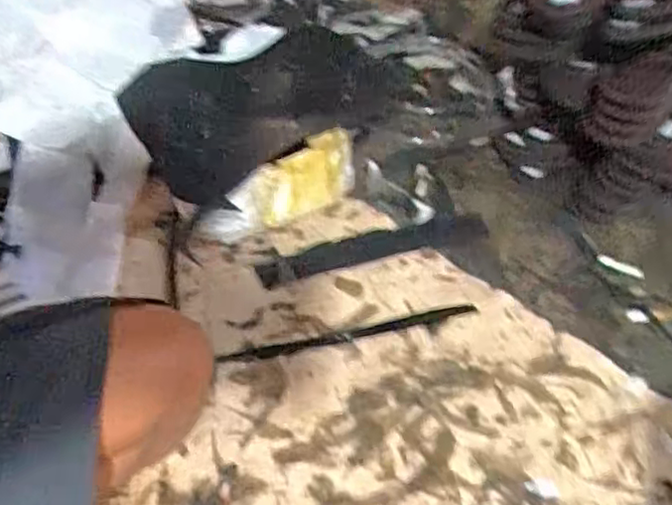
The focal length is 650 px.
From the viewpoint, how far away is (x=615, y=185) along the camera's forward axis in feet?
2.244

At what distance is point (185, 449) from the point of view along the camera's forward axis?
1.811 ft

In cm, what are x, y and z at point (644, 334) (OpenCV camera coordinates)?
(29.5, 7.8, 60.9)

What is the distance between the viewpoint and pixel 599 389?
0.566 meters

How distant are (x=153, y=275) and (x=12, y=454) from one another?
0.269 metres

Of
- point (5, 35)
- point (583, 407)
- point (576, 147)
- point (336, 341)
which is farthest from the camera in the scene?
point (5, 35)

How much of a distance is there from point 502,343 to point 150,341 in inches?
12.40

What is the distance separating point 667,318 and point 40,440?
551mm

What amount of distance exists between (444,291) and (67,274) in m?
0.390

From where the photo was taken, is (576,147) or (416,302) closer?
(416,302)

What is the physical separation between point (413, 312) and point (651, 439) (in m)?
0.233

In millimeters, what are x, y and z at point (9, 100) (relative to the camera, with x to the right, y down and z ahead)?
(-399, -185, 807)

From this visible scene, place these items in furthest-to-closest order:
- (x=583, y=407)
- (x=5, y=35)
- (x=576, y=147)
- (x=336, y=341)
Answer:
(x=5, y=35), (x=576, y=147), (x=336, y=341), (x=583, y=407)

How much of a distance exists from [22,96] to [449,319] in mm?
591

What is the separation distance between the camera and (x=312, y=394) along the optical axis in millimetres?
575

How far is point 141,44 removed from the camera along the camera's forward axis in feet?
2.721

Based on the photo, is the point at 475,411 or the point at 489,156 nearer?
the point at 475,411

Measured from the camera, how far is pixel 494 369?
0.585 meters

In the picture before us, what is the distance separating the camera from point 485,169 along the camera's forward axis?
0.756 m

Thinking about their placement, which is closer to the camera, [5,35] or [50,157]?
[50,157]

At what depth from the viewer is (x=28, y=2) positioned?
3.001 ft

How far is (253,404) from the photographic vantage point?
1.879 feet

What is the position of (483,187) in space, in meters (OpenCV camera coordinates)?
(0.171, -0.075, 0.741)
